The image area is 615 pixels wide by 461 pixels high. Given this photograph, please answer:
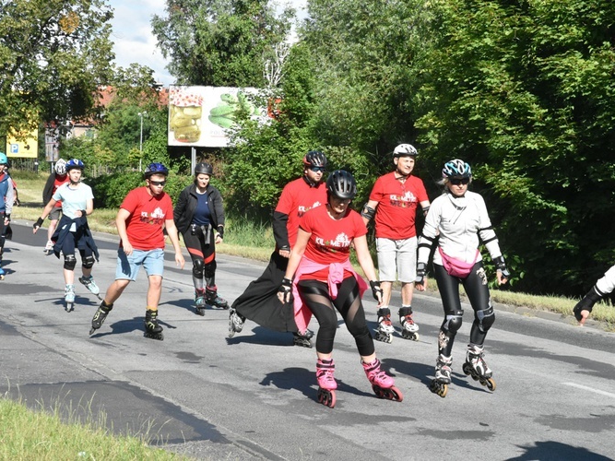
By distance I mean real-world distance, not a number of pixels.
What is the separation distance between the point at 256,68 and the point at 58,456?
50106 mm

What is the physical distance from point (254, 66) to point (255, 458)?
50644 mm

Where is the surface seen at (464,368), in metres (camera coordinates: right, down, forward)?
(1.40, 1.24, 8.33)

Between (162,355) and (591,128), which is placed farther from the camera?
(591,128)

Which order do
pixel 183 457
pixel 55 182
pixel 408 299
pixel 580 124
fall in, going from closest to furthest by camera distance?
pixel 183 457 → pixel 408 299 → pixel 55 182 → pixel 580 124

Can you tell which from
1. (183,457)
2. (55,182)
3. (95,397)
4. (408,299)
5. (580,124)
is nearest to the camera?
(183,457)

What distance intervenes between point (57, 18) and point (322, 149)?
24178mm

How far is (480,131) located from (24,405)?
1568 centimetres

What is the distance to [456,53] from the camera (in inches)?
796

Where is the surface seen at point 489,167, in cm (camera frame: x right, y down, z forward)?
(374, -130, 1914)

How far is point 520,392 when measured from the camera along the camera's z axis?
26.6 ft

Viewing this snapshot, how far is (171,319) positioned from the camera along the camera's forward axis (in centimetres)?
1208

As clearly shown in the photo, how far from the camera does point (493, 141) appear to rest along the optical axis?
61.8 ft

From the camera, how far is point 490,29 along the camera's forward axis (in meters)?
19.6

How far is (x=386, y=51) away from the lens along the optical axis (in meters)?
27.1

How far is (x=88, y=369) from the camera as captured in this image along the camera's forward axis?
8.34 metres

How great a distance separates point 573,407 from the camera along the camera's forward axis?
755 cm

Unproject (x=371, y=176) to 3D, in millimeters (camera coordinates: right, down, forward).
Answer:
(1888, -1601, 27627)

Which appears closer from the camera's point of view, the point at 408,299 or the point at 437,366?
the point at 437,366

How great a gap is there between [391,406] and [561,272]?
12122 millimetres

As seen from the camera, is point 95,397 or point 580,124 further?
point 580,124

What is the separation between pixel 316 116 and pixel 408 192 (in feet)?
68.6

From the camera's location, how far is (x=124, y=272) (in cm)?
1020
